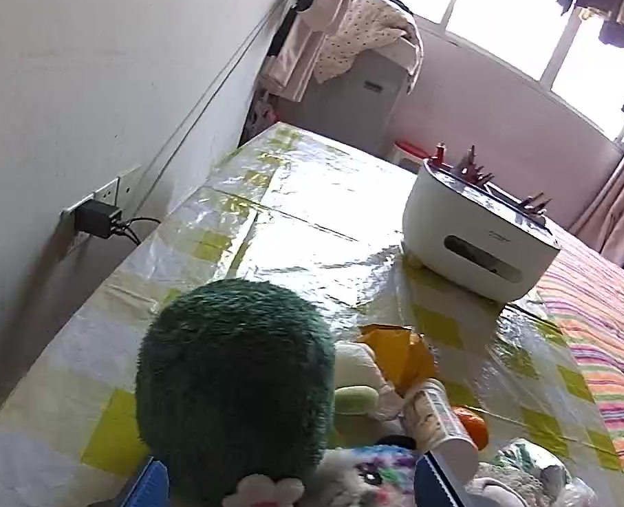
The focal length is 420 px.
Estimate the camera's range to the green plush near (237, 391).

The depth is 154 millimeters.

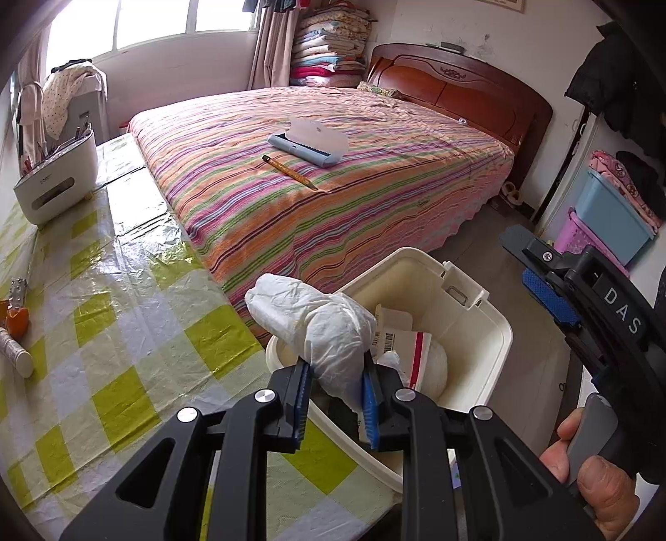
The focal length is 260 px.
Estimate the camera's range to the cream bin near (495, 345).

The depth is 238 millimeters.

